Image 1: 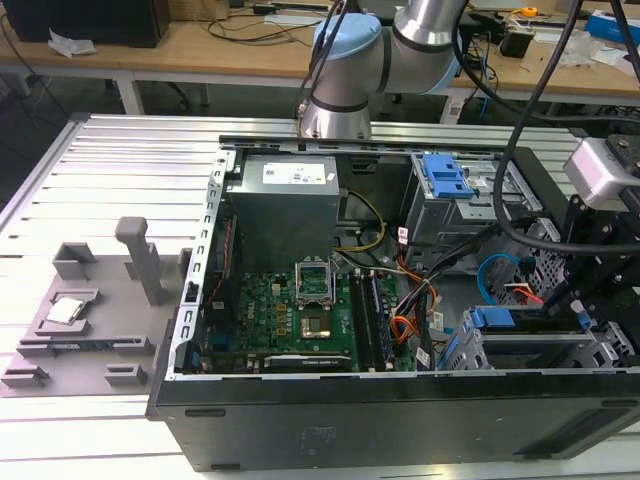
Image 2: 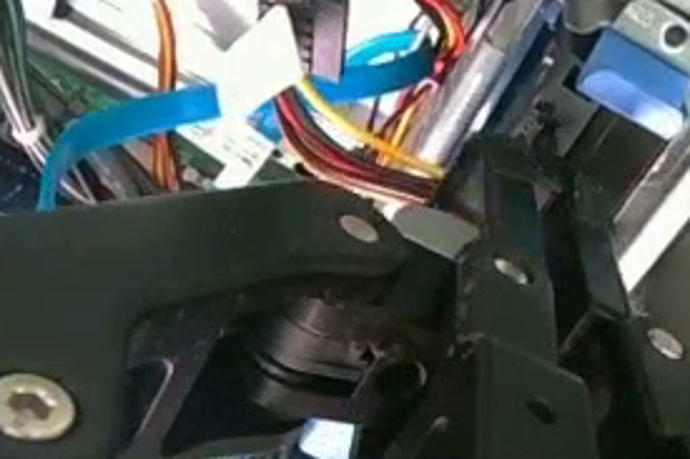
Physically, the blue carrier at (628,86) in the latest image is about 17 mm in length.
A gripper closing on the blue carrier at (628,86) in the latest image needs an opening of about 11 mm.
